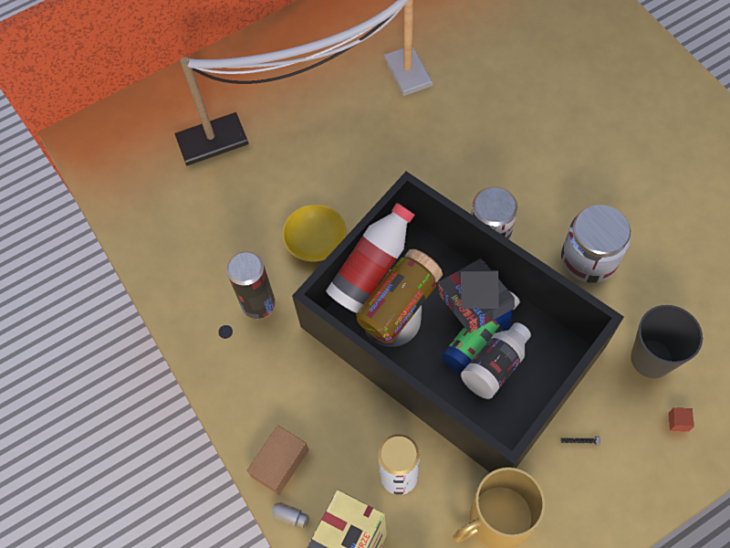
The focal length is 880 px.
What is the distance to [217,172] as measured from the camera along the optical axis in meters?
1.474

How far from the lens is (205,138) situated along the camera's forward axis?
1486 mm

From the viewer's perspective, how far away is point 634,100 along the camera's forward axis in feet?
4.932

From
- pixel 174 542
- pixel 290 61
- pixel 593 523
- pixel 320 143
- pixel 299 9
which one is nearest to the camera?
pixel 593 523

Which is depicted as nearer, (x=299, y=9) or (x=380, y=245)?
(x=380, y=245)

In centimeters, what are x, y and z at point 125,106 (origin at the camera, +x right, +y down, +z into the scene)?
(-41.8, -29.2, 153.8)

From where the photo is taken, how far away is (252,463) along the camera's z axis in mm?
1221

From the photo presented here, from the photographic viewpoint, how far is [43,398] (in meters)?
2.060

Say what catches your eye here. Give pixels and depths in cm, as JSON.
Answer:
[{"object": "bowl", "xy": [313, 232], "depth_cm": 141.4}, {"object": "can", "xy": [399, 464], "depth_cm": 112.1}, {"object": "mug", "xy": [505, 509], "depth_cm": 121.9}]

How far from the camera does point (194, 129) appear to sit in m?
1.494

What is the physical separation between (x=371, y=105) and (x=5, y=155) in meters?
1.280

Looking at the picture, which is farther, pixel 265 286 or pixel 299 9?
pixel 299 9

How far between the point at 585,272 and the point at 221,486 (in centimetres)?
102.0

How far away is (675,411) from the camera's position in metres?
1.245

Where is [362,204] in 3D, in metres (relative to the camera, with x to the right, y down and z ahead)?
(-0.004, -0.114, 1.438)

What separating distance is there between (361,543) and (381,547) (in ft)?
0.566

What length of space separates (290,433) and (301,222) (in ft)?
1.167

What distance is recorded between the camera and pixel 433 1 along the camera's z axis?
1612mm
